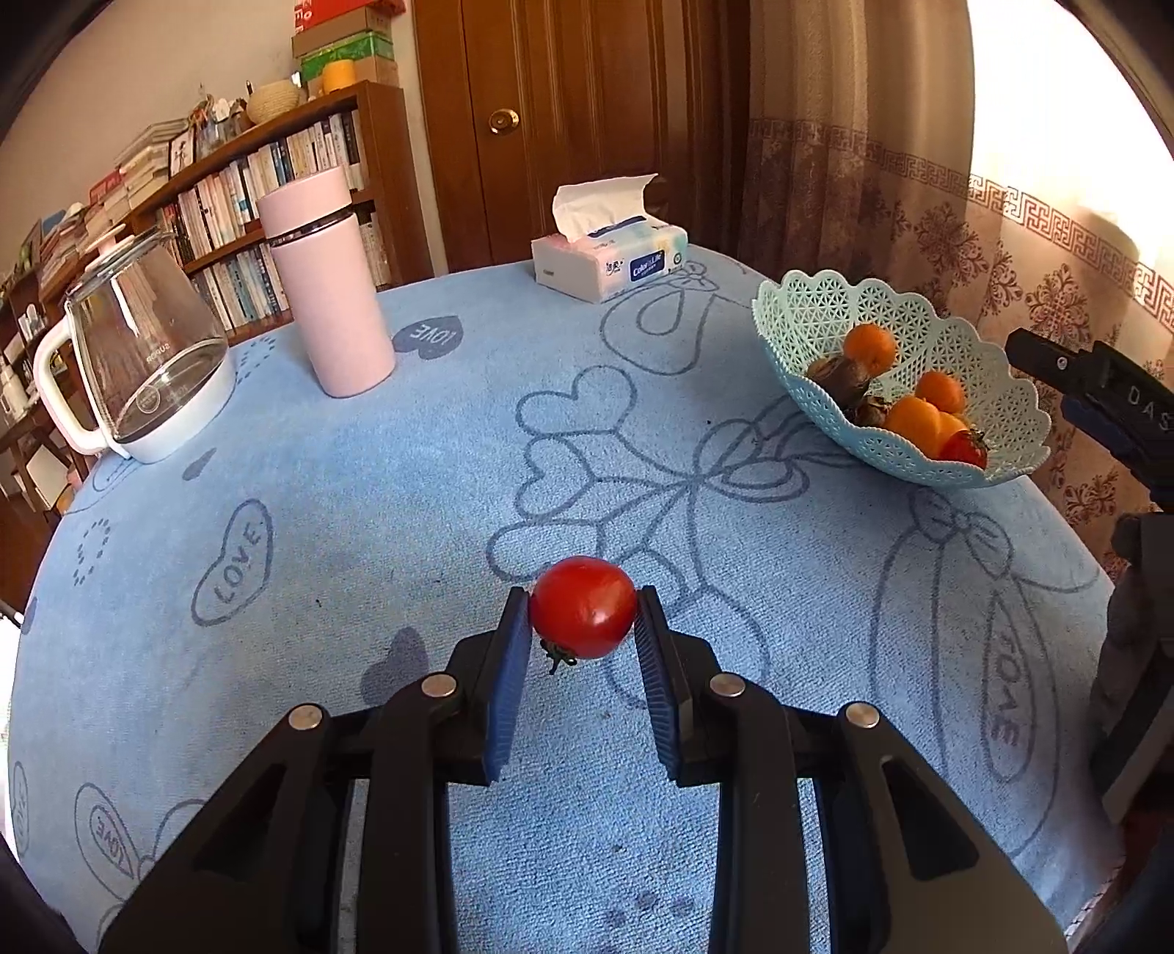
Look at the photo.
Prompt: In a nearest-first ordering of the pink tumbler seen at <312, 227> and the red tomato seen at <585, 601> by distance from the camera, would placing the red tomato seen at <585, 601> second be wrong or correct?
A) correct B) wrong
Response: B

Prompt: Sweeping your eyes left to right across the picture, which one do you see second, the red tomato seen at <585, 601> or the pink tumbler seen at <312, 227>?
A) the pink tumbler B) the red tomato
Response: B

Prompt: Suppose a straight sweep across the picture passes the pink tumbler seen at <312, 227> and then the tissue pack seen at <609, 246>. Does it end on the right or left side?
A) right B) left
Response: A

Prompt: If the camera fired its flash, would the tissue pack seen at <609, 246> catch more of that light than the red tomato seen at <585, 601>?
A) yes B) no
Response: B

Prompt: If this photo were cropped to just its right half, would most of the mint lattice fruit basket seen at <805, 316> survive the crop?
A) no B) yes
Response: B

Prompt: Sorting objects by depth in ascending order, with depth measured from the camera, which comes first, the pink tumbler seen at <312, 227> or the tissue pack seen at <609, 246>?
A) the pink tumbler B) the tissue pack
Response: A

